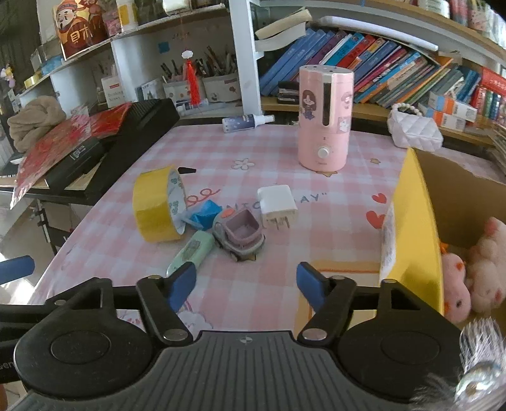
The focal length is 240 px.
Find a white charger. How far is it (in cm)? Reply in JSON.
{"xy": [277, 205], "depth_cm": 28.5}
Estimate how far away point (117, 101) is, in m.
0.682
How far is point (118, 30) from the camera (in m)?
0.490
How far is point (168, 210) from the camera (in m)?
0.246
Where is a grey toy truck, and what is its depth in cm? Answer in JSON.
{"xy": [239, 236], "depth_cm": 25.4}
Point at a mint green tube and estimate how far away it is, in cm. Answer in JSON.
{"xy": [189, 251], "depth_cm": 25.5}
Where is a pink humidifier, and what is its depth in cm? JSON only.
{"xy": [323, 116], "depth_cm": 30.5}
